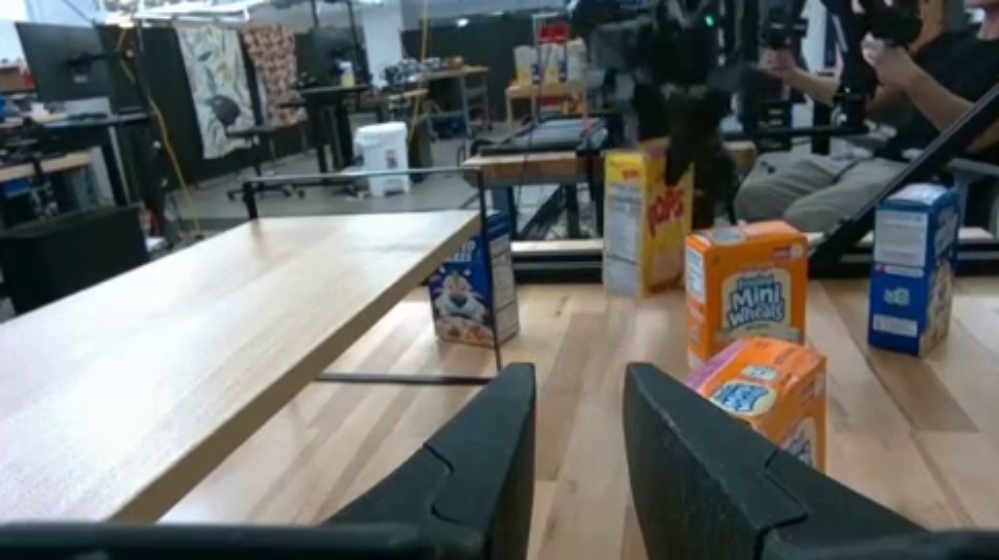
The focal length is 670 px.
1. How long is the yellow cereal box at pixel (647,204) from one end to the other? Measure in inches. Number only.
5.1
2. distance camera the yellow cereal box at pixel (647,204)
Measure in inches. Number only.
22.3
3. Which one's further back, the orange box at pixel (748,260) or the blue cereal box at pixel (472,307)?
blue cereal box
